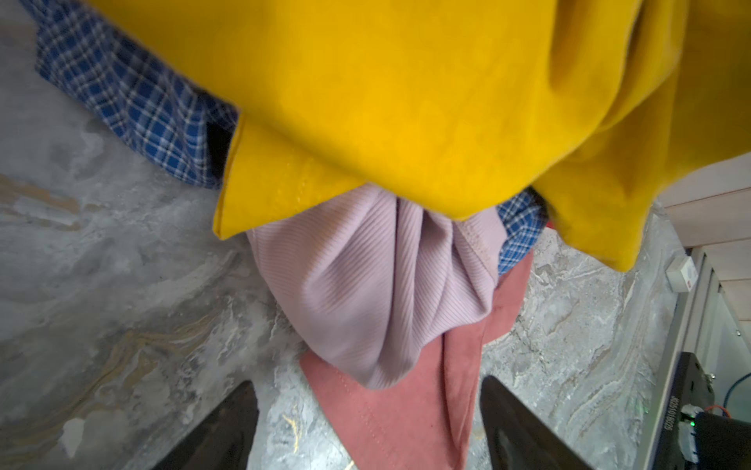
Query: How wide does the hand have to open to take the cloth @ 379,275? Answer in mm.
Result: 99mm
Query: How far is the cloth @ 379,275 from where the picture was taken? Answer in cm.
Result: 9.7cm
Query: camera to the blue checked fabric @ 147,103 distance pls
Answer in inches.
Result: 3.4in
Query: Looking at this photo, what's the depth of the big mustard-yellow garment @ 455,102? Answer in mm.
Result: 57mm
